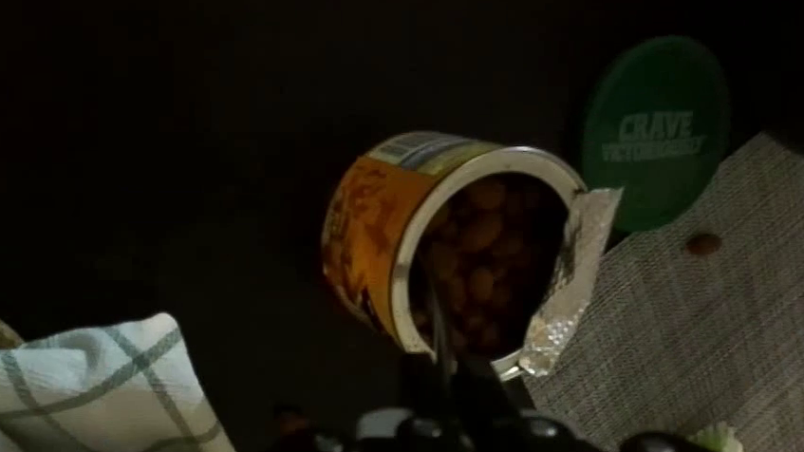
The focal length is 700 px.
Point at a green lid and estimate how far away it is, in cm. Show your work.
Location: (654, 142)
Endpoints: (654, 39), (654, 227)
Apparent size = 227 − 39 = 188 px
Physical size ≈ 8.5 cm
Distance from the camera = focal length × physical size ÷ apparent size = 700 × 8.5 ÷ 188 = 31.6 cm
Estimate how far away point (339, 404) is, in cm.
30.9
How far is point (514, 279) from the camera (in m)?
0.214
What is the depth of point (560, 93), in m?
0.299
